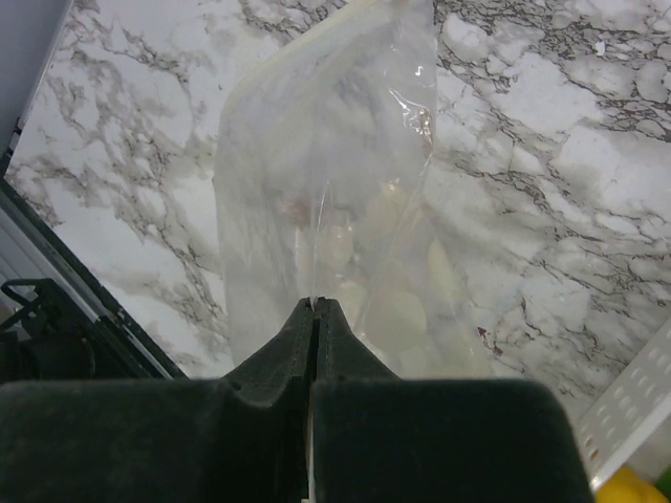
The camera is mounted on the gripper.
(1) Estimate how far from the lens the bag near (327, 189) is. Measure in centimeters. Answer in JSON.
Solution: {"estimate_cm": 31.7}
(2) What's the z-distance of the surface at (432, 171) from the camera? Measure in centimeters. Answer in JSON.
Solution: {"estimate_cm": 29.4}
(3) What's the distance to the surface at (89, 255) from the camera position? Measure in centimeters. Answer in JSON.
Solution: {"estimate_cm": 43.3}
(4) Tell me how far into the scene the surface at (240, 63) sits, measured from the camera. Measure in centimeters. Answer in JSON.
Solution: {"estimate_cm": 35.1}
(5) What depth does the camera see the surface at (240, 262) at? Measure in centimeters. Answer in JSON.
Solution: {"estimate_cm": 35.9}
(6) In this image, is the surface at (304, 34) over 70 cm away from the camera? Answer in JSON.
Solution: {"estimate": false}
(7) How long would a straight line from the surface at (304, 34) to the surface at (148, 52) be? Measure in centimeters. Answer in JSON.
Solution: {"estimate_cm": 16.9}
